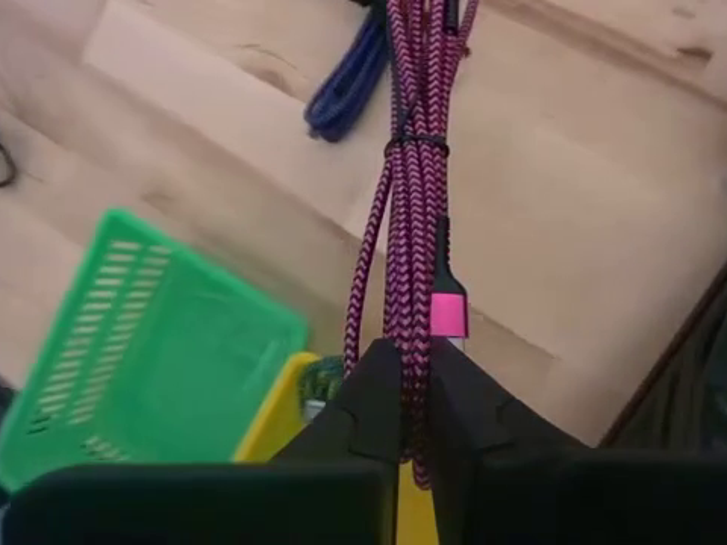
1. Find the real distance, not the image one, between the point at (291,391) and the point at (290,96).
(a) 15.4 cm
(b) 9.5 cm
(a) 15.4 cm
2. Which of the point at (44,70) or the point at (458,456) is the shorter distance from the camera?
(a) the point at (458,456)
(b) the point at (44,70)
(a) the point at (458,456)
3. What distance separates the point at (380,392) from the camera?
(a) 12.4 cm
(b) 7.7 cm
(b) 7.7 cm
4. checking depth order, the point at (290,96) or the point at (291,391) nearer the camera?
(a) the point at (290,96)
(b) the point at (291,391)
(b) the point at (291,391)
5. What's the length of the vector from the point at (380,392) to the point at (280,332)?
(a) 12.4 cm
(b) 19.5 cm
(b) 19.5 cm
6. Distance of the point at (220,230) from the lens?
(a) 201.2 cm
(b) 53.0 cm
(c) 27.2 cm
(d) 103.3 cm
(c) 27.2 cm
